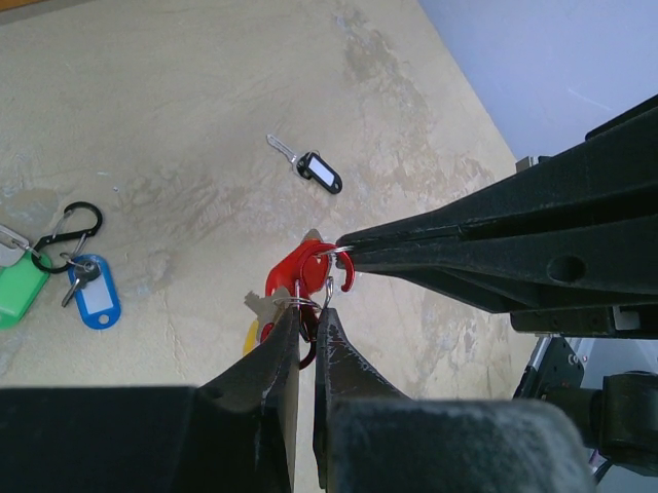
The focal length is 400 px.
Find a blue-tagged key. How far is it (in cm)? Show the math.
Location: (95, 292)
Edge pixels: (79, 256), (97, 328)
Apparent size = √((97 − 79)² + (328 − 256)²) = 74 px
Real size ≈ 4.7 cm
Depth = focal length × real size ÷ apparent size = 400 × 4.7 ÷ 74 = 25.4 cm
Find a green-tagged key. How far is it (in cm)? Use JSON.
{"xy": [22, 279], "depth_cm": 23.2}
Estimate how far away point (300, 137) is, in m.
0.369
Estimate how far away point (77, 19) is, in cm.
28.1
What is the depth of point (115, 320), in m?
0.257
